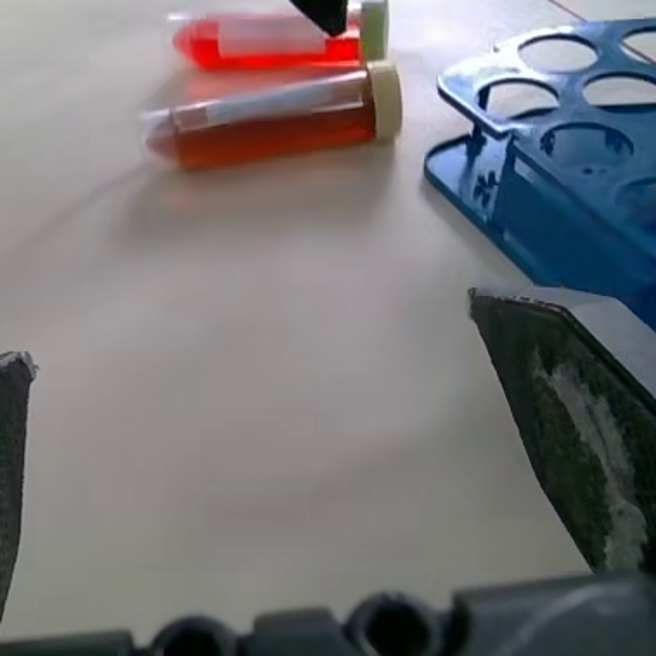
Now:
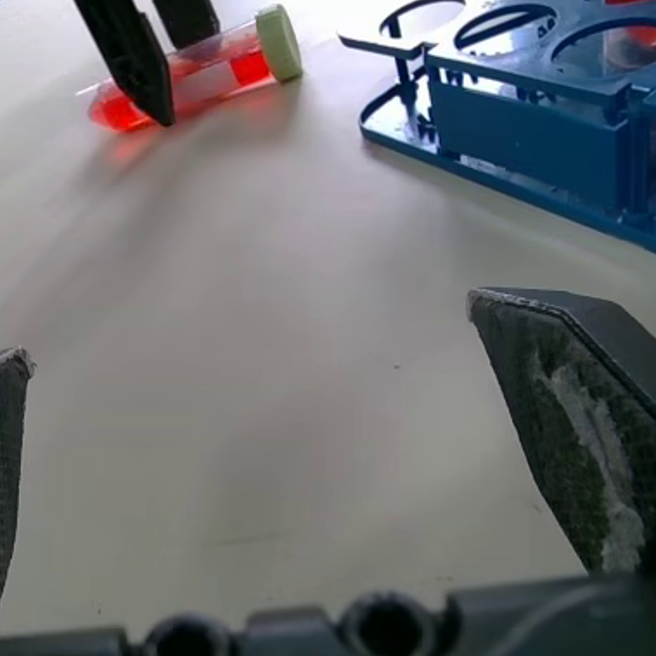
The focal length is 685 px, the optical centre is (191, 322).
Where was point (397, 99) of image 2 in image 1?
[463, 148]
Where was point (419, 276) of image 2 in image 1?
[438, 333]
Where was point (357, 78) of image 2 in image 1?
[431, 107]
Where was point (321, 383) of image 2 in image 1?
[333, 406]
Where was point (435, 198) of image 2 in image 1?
[471, 260]
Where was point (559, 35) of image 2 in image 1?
[630, 174]
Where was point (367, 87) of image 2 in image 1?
[438, 120]
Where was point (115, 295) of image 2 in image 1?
[161, 256]
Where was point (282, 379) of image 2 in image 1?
[301, 393]
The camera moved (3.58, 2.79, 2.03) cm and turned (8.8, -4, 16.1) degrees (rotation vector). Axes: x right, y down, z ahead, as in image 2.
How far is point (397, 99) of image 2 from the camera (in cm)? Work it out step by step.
Same point in image 1: (463, 148)
Lens distortion: small
Corrected for the turn = (463, 148) rotated by (-8.8, 4, -16.1) degrees = (464, 178)
Disparity in y = 178 - 99 = 79 px
Pixels from centre = 178 - 322 = -144 px
Depth = (focal length * move down - pixels from centre * move ahead) / disparity = (685 * 2.79 - (-144) * 2.03) / 79 = (1911.15 - (-292.32)) / 79 = 2203.47 / 79 = 27.9 cm
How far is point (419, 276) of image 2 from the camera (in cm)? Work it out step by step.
Same point in image 1: (438, 333)
Lens distortion: small
Corrected for the turn = (438, 333) rotated by (-8.8, 4, -16.1) degrees = (503, 361)
Disparity in y = 361 - 276 = 85 px
Pixels from centre = 361 - 322 = 39 px
Depth = (focal length * move down - pixels from centre * move ahead) / disparity = (685 * 2.79 - 39 * 2.03) / 85 = (1911.15 - 79.17) / 85 = 1831.98 / 85 = 21.6 cm
